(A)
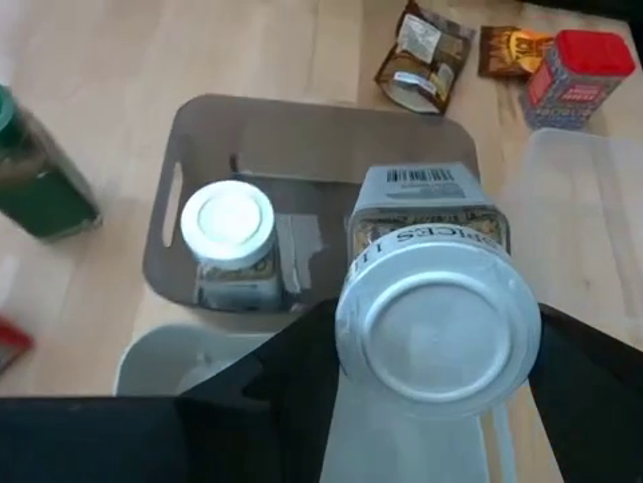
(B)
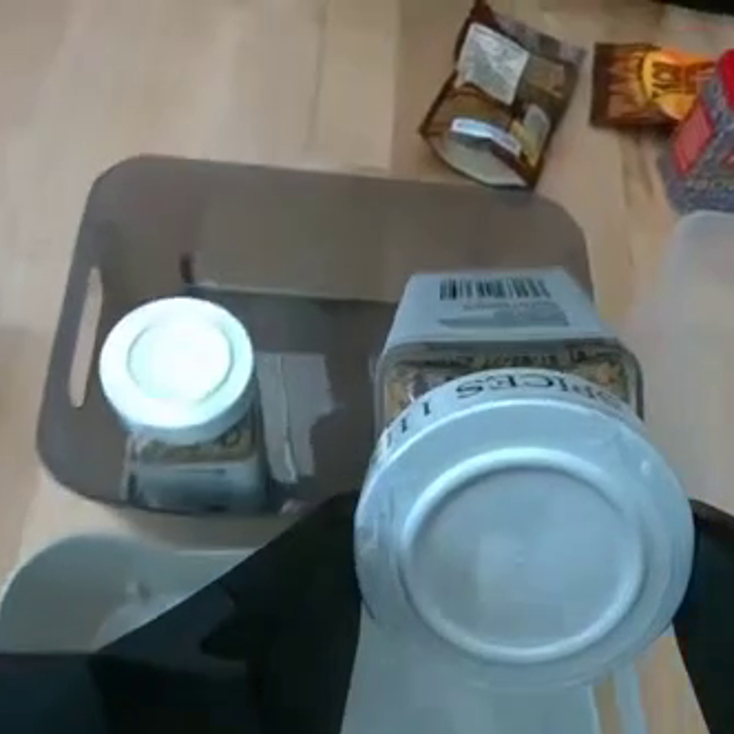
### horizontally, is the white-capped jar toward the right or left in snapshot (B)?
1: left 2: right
2

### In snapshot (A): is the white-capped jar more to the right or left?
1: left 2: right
2

